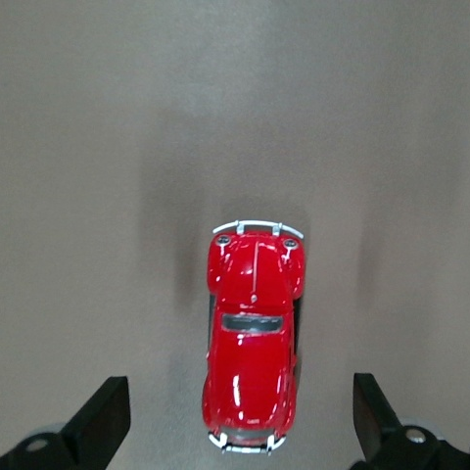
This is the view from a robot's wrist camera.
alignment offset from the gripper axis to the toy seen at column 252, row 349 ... 0.4 cm right and 1.9 cm up
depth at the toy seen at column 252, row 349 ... 15.3 cm
